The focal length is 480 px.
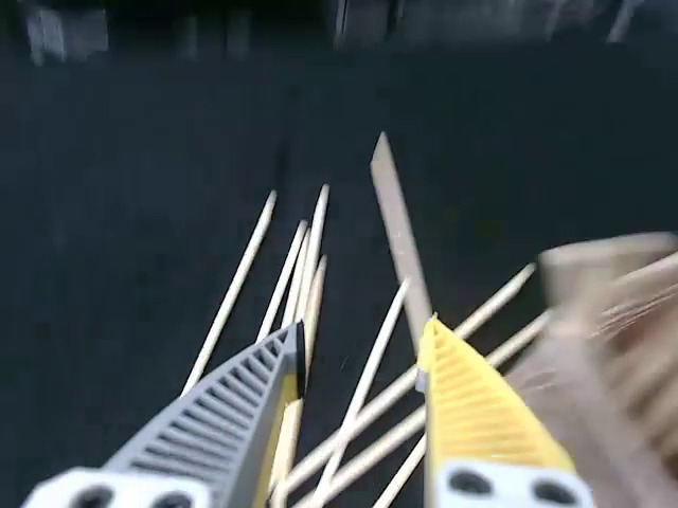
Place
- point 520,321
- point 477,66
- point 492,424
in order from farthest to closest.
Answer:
point 477,66 > point 520,321 > point 492,424

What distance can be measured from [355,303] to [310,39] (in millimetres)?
229

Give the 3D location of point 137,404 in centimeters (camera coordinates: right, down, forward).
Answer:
(-11.1, 9.1, 28.2)

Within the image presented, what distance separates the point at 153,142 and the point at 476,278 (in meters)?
0.251

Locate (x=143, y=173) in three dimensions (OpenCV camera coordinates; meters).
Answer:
(-0.133, -0.054, 0.350)

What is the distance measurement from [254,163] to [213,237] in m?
0.063

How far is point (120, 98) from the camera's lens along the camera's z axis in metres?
0.383

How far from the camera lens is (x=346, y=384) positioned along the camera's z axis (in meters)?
0.274

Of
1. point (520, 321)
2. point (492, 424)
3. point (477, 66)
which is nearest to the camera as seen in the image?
point (492, 424)

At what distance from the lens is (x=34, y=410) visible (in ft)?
0.940

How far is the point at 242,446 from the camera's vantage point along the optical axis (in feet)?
0.277

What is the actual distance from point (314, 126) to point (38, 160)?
0.686 feet

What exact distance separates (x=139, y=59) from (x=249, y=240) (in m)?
0.201

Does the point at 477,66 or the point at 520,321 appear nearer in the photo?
the point at 520,321

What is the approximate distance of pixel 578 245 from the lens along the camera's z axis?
0.298 metres

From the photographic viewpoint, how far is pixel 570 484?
7.1cm

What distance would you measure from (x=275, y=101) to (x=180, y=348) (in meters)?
0.195

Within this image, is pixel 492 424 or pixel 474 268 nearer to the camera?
pixel 492 424

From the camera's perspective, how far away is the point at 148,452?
8.2cm

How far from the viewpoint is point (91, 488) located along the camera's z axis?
69 millimetres

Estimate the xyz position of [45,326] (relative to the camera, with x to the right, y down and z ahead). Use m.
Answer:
(-0.180, 0.050, 0.308)

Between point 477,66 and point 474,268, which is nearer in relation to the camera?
point 474,268

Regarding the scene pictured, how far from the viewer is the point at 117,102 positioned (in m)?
0.382
